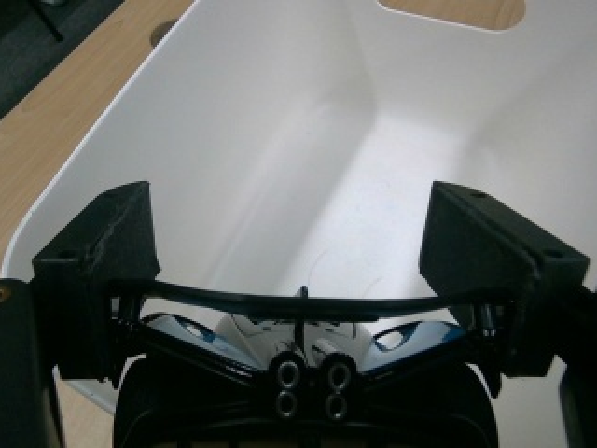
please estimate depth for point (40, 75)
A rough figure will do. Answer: The distance between the camera and point (40, 75) comes out to 1.31 metres.
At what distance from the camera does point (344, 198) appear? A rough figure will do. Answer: The range from the camera to point (344, 198) is 0.29 metres.
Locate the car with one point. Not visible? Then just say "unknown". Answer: unknown
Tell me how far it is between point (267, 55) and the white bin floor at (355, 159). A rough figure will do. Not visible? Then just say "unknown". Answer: The 3D distance between point (267, 55) and the white bin floor at (355, 159) comes to 0.10 metres.
